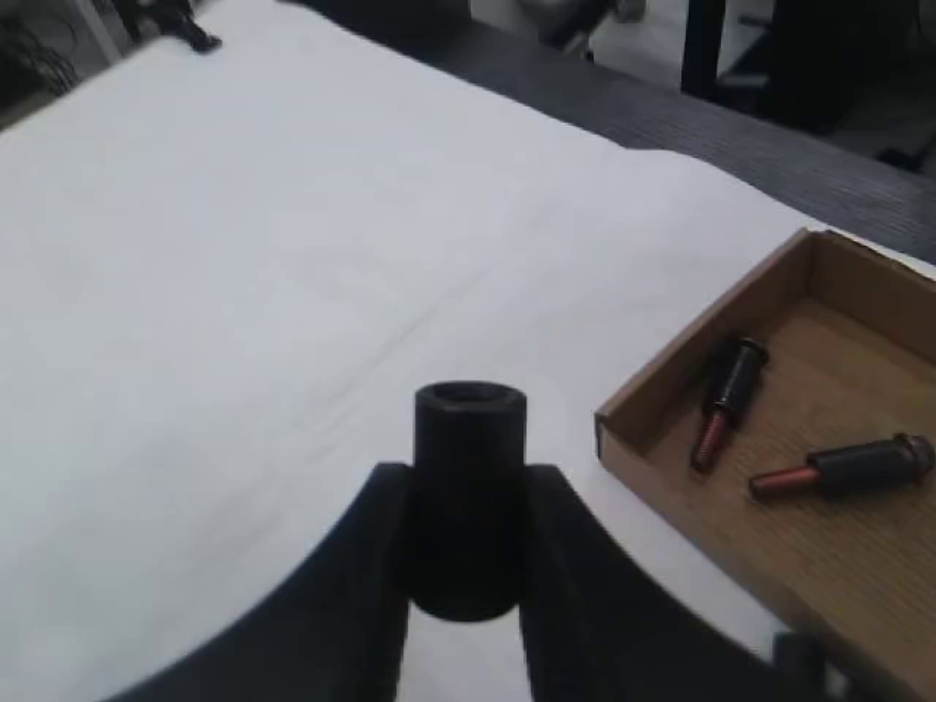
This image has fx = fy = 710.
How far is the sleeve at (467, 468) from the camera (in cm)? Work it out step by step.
True size ≈ 3.7 cm
Endpoints: (462, 622), (470, 381)
Size in pixels = √((470 - 462)² + (622 - 381)²) = 241 px
Distance = focal length × true size / size in pixels = 710 × 3.7 / 241 = 10.9 cm
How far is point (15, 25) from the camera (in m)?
2.08
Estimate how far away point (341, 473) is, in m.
0.35
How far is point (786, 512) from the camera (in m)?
0.31
